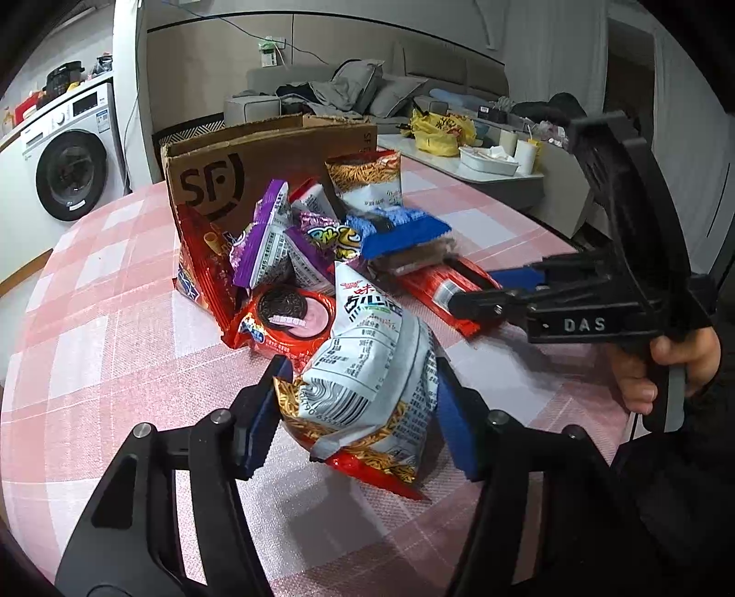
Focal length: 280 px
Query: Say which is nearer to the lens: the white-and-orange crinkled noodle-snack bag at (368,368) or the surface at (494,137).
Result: The white-and-orange crinkled noodle-snack bag at (368,368).
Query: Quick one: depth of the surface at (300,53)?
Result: Approx. 2115 millimetres.
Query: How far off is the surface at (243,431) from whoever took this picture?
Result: Approx. 70 millimetres.
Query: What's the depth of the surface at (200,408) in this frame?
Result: Approx. 185 millimetres.
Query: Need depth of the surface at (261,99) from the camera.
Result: Approx. 1490 millimetres.
